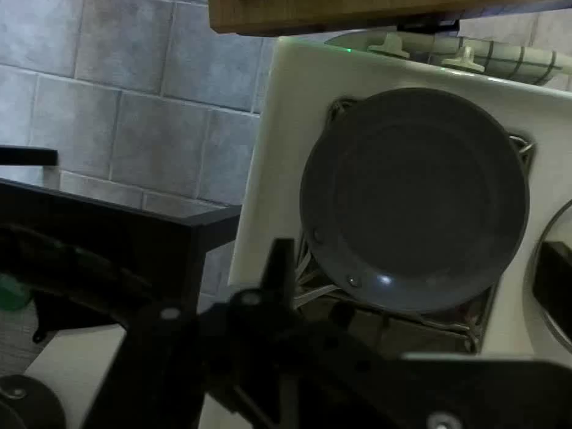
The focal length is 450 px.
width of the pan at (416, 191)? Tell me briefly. Probably around 8.2 inches.
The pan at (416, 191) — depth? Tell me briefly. About 17.8 inches.
